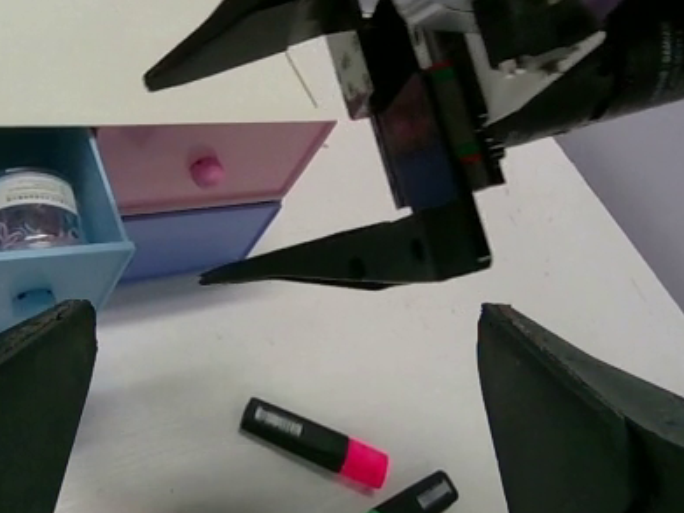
how far ahead along the gripper direction is the pink marker at (342, 454)
Tell me briefly.
Answer: Roughly 0.099 m.
What is the projected distance from the fingertips to the pink drawer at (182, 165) along the approach direction? Tell me briefly.
Answer: Estimated 0.206 m.
The gripper needs to line up with the pink marker at (342, 454); what side-to-side move does that take? Tell me briefly.
Answer: Around 0.028 m right.
Should the end effector go left or right so it's aligned with the pink drawer? Tell me briefly.
Answer: Left for the pink drawer.
